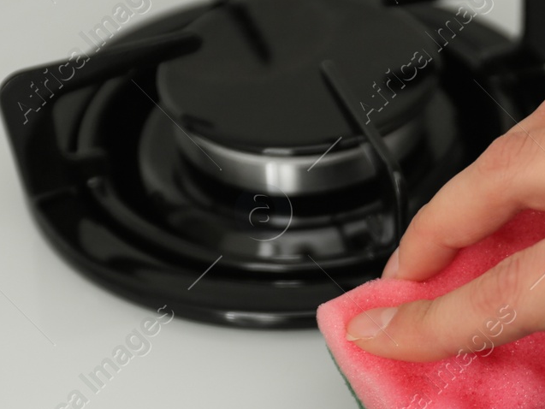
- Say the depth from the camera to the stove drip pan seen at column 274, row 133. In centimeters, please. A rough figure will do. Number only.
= 52
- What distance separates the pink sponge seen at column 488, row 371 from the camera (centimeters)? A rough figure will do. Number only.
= 47
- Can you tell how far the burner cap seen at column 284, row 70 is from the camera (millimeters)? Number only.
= 542
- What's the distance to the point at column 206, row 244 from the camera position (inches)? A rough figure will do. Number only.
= 21
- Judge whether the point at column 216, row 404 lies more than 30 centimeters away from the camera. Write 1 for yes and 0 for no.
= 1
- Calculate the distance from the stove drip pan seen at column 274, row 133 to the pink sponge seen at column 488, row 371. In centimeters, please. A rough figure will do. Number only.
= 11
